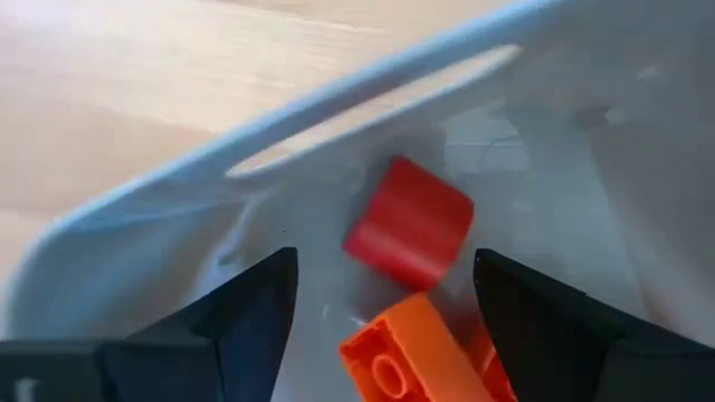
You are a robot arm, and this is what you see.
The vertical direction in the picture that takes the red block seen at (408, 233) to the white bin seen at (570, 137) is up.
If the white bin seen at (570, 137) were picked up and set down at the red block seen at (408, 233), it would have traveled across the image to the left.
